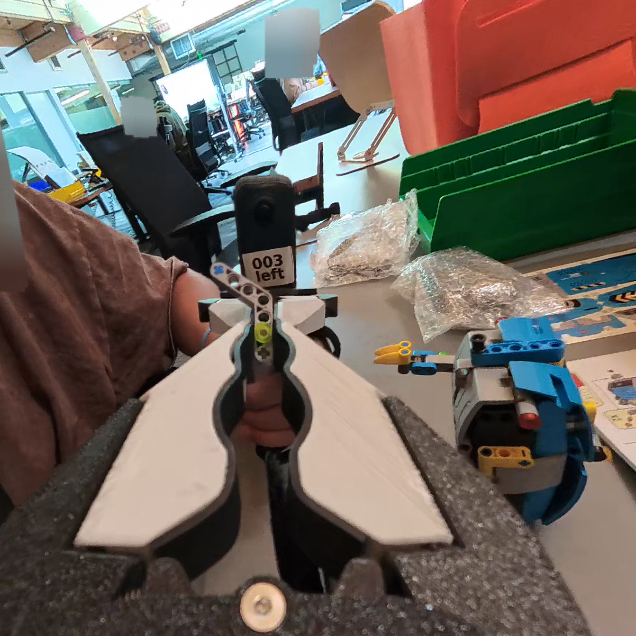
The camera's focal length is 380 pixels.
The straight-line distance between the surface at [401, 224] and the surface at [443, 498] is 19.9 inches.
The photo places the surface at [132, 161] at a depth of 47.8 inches.
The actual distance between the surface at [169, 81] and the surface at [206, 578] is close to 243.3 inches.
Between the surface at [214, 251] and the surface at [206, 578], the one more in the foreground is the surface at [206, 578].
